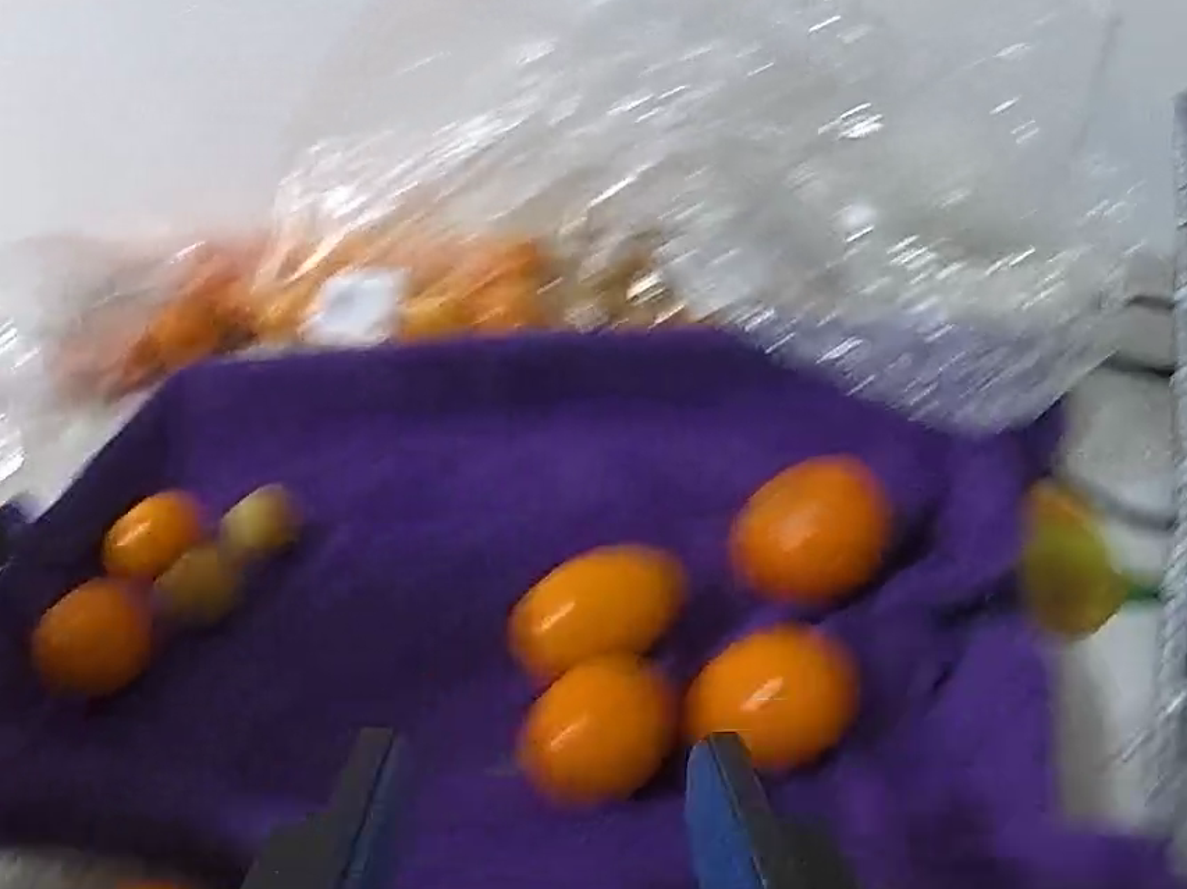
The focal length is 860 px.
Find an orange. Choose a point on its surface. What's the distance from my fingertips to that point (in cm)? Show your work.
Where the fingertips would meet: at (553, 774), depth ≈ 12.9 cm
Orange: at (810, 539), depth ≈ 21.6 cm
Forward = object depth − fingertip depth = 21.6 − 12.9 = 8.7 cm
Right of the fingertips ≈ 6.8 cm
Down from the fingertips ≈ -3.6 cm
Total distance = √(forward² + right² + down²) = √(8.7² + 6.8² + (-3.6)²) = 11.6 cm
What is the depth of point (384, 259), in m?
0.41
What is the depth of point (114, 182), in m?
0.52
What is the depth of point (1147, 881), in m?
0.13
